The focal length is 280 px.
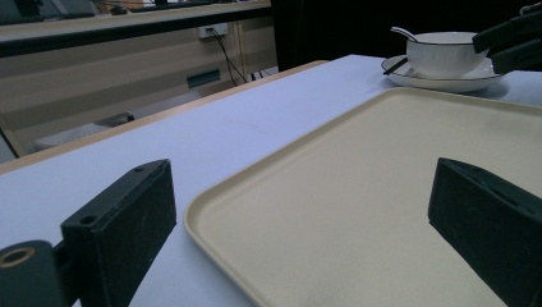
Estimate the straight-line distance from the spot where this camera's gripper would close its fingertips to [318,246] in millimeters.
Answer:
98

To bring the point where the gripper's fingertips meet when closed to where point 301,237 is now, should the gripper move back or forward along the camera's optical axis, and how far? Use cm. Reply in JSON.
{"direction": "forward", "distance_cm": 8.6}

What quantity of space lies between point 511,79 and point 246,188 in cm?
46.8

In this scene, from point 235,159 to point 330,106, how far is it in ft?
0.594

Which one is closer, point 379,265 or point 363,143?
point 379,265

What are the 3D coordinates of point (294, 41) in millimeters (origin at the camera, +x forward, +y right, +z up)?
(1375, 116, 557)

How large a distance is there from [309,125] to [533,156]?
0.730 ft

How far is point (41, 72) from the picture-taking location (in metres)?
1.065

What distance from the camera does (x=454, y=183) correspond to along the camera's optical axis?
0.084 meters

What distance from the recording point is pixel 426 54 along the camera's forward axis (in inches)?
15.90

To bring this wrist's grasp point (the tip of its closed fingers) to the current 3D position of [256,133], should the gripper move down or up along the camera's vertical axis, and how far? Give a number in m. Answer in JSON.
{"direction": "up", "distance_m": 0.033}

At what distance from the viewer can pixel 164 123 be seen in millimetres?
414

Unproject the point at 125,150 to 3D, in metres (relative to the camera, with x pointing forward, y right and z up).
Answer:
(0.348, -0.183, 0.004)

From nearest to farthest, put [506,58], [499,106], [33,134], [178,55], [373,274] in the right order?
[373,274]
[506,58]
[499,106]
[33,134]
[178,55]

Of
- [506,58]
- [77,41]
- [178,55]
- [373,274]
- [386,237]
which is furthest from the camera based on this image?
[178,55]

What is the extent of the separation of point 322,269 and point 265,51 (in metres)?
1.653

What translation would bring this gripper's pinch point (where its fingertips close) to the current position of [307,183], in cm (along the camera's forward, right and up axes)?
(13.9, 2.3, -2.0)

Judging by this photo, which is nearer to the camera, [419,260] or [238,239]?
[419,260]

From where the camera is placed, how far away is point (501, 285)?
0.070 metres

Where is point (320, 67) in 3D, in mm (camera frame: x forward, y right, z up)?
(618, 109, 193)

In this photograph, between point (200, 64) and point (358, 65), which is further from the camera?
point (200, 64)

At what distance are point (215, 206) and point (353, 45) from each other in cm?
105.7

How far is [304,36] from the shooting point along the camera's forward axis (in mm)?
1307

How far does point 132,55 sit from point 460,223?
141.5 centimetres

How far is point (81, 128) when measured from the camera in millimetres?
1211

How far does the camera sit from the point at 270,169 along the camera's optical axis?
0.276 meters

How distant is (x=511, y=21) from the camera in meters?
0.331
